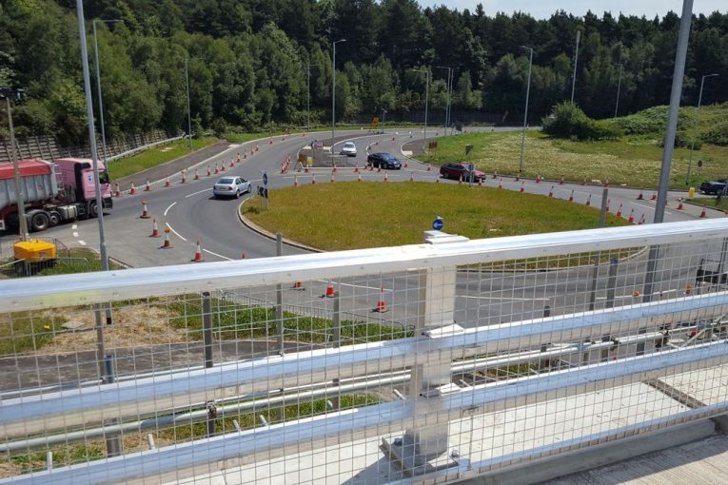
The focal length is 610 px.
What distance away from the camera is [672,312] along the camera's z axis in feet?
13.2

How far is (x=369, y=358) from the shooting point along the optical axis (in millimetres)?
2992

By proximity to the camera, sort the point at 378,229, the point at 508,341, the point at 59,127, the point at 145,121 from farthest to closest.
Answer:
1. the point at 145,121
2. the point at 59,127
3. the point at 378,229
4. the point at 508,341

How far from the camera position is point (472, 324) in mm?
3881

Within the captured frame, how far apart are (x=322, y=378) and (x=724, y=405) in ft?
10.1

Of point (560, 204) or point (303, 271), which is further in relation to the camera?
point (560, 204)

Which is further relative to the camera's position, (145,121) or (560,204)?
(145,121)

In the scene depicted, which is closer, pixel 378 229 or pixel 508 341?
pixel 508 341

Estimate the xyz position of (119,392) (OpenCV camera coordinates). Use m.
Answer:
(-1.02, 0.63, 2.57)

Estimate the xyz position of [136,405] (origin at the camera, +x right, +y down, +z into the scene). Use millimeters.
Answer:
(-956, 686, 2582)

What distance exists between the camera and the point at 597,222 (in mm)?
32312

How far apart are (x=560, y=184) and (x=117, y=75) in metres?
42.6

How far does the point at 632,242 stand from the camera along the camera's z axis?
3.65 m

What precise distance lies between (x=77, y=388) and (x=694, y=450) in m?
3.81

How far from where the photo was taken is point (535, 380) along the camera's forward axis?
363cm

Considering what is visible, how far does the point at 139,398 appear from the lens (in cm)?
259

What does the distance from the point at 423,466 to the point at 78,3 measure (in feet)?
64.2

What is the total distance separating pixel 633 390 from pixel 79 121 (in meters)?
54.6

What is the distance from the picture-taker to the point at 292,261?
279 centimetres

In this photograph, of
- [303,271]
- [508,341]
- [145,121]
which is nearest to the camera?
[303,271]

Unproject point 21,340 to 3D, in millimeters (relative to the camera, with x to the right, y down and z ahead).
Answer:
(-4738, 1362, 8492)

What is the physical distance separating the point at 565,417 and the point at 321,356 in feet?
6.82

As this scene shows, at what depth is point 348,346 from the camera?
10.0ft
